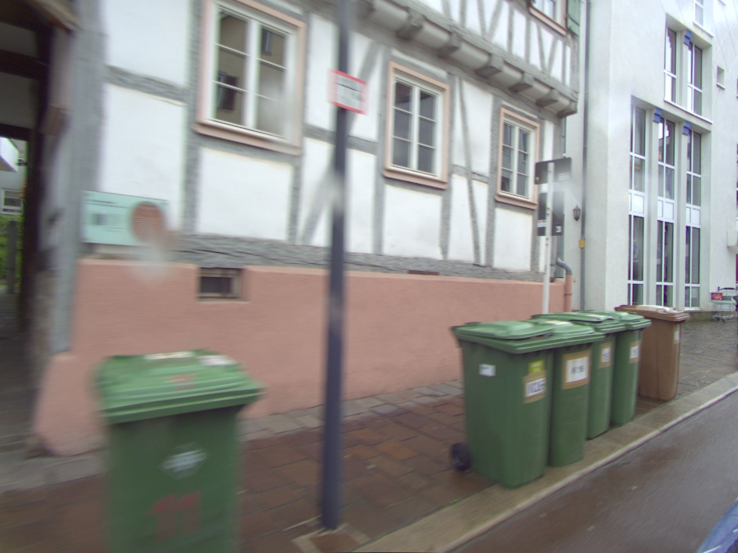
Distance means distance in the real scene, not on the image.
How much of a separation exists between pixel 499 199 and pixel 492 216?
310 mm

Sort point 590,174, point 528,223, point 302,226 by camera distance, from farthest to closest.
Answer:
point 590,174 > point 528,223 > point 302,226

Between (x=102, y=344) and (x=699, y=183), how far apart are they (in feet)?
59.2

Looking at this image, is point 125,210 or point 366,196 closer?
point 125,210

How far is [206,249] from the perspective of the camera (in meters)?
4.30

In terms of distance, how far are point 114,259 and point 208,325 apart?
0.93 metres

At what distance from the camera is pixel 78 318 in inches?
145

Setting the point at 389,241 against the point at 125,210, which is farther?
the point at 389,241

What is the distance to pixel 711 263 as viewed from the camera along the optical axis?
48.8 feet

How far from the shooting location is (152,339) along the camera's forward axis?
3.92m

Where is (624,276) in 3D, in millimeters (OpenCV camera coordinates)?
(6908, -5, 12147)

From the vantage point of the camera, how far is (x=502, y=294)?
669 centimetres

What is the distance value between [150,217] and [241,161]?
1008 millimetres

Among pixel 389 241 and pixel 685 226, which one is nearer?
pixel 389 241

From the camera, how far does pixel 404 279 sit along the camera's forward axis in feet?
18.3

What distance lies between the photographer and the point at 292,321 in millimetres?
4705

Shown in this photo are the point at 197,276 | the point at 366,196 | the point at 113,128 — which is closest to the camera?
the point at 113,128

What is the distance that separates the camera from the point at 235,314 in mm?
4336

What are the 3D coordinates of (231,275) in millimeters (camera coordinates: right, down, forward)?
(-1361, -10, 4592)

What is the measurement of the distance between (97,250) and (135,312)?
568mm

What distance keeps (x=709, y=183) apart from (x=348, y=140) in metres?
17.0

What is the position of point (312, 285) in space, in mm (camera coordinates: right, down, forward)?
(-588, 89, 4817)

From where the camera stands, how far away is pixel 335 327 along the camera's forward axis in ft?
16.4
